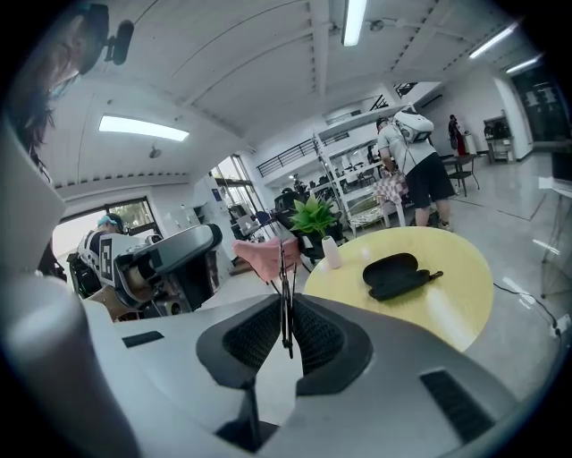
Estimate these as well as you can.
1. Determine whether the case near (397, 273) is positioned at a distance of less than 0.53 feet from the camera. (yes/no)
No.
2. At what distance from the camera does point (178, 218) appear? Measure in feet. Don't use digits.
Seven feet.
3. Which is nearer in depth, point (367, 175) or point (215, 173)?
Point (367, 175).
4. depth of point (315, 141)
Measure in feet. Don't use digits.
Eight feet.
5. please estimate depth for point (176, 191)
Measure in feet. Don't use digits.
Nine feet.
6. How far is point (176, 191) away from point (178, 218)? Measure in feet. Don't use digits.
Four feet.
